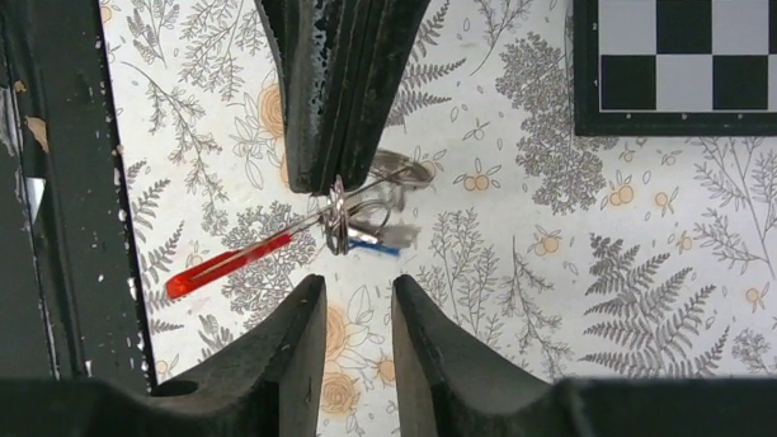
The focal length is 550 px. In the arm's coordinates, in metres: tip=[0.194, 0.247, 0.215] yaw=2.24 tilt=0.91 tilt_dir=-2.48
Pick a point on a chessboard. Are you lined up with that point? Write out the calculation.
Chessboard: at (744, 22)
Where the gripper would land if lowered straight down: (360, 256)
Offset right in the picture: about 0.243 m
Offset up in the picture: about 0.147 m
Picture right, in the arm's axes = (cos(yaw), sin(yaw)) = (cos(2.24), sin(2.24)) = (-0.620, 0.784)
Picture up, in the arm's axes = (-sin(yaw), cos(yaw)) = (-0.784, -0.620)
Move = offset right * picture right + offset up * picture up = 0.243 * (-0.620, 0.784) + 0.147 * (-0.784, -0.620) = (-0.266, 0.099) m
New position = tip + move = (0.194, 0.247) + (-0.266, 0.099) = (-0.072, 0.346) m
Length of the move = sqrt((-0.266)^2 + 0.099^2) = 0.284 m
Lined up (within 0.02 m)? 0.284 >= 0.02, so no
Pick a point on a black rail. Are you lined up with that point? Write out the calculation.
Black rail: at (59, 161)
Where the gripper would land if lowered straight down: (360, 256)
Offset right in the picture: about -0.197 m
Offset up in the picture: about 0.063 m
Picture right, in the arm's axes = (cos(yaw), sin(yaw)) = (cos(2.24), sin(2.24)) = (-0.620, 0.784)
Picture up, in the arm's axes = (-sin(yaw), cos(yaw)) = (-0.784, -0.620)
Move = offset right * picture right + offset up * picture up = -0.197 * (-0.620, 0.784) + 0.063 * (-0.784, -0.620) = (0.073, -0.194) m
New position = tip + move = (0.194, 0.247) + (0.073, -0.194) = (0.267, 0.053) m
Length of the move = sqrt(0.073^2 + (-0.194)^2) = 0.207 m
Lined up (within 0.02 m)? 0.207 >= 0.02, so no
